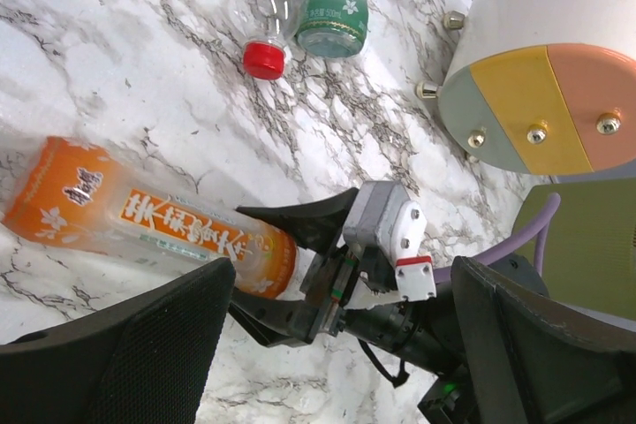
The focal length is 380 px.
Input: Does nudging the green bottle at x=332, y=33 toward the right edge of the picture mean closing in on the orange bottle at x=85, y=207 sideways?
Output: No
Input: Looking from the camera, where would a wedge on the green bottle at x=332, y=33 stop it from drifting sideways into the orange bottle at x=85, y=207, right or left?
Output: Left
